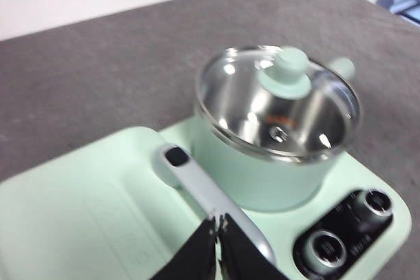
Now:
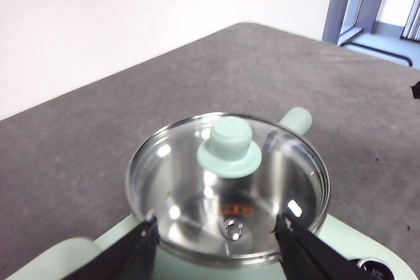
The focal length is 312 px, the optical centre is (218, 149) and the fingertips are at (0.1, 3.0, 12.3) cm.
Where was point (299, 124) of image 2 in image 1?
[344, 71]
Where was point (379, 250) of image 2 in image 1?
[384, 187]
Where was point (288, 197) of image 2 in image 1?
[318, 131]
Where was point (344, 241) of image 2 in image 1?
[356, 175]
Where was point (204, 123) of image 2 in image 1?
[265, 54]
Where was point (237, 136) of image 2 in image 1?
[297, 63]
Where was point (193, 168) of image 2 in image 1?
[245, 94]
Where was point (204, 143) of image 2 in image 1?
[264, 69]
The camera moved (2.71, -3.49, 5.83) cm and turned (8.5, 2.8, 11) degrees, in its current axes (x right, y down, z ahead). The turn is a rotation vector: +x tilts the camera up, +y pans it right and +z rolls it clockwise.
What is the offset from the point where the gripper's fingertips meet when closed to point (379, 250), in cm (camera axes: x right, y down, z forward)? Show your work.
Match in image 1: (384, 187)
Lens distortion: small
Without the rotation = (384, 187) rotated by (-8.5, -2.8, -11) degrees = (377, 202)
Disparity in y = 202 - 250 = -48 px
Pixels from centre = 202 - 149 = 53 px
Depth = (focal length * move down - pixels from centre * move ahead) / disparity = (312 * (-3.49) - 53 * 5.83) / (-48) = (-1088.88 - 308.99) / (-48) = -1397.87 / (-48) = 29.1 cm
Right of the camera: about 14.8 cm
Down from the camera: about 9.3 cm
From the fingertips = (right, down, depth) - fingertips = (14.8, 9.3, 29.1) - (0.1, 3.0, 12.3) = (14.7, 6.3, 16.8) cm
Between the fingers? no
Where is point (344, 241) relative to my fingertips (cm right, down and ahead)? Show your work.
Match in image 1: (356, 175)
Lens distortion: small
Without the rotation = (356, 175) rotated by (-8.5, -2.8, -11) degrees = (347, 196)
Disparity in y = 196 - 241 = -45 px
Pixels from centre = 196 - 149 = 47 px
Depth = (focal length * move down - pixels from centre * move ahead) / disparity = (312 * (-3.49) - 47 * 5.83) / (-45) = (-1088.88 - 274.01) / (-45) = -1362.89 / (-45) = 30.3 cm
Right of the camera = (x - centre x) * depth / focal length = (344 - 218) * 30.3 / 312 = 12.2 cm
Down from the camera = (y - centre y) * depth / focal length = (241 - 149) * 30.3 / 312 = 8.9 cm
From the fingertips = (right, down, depth) - fingertips = (12.2, 8.9, 30.3) - (0.1, 3.0, 12.3) = (12.1, 5.9, 18.0) cm
Between the fingers? no
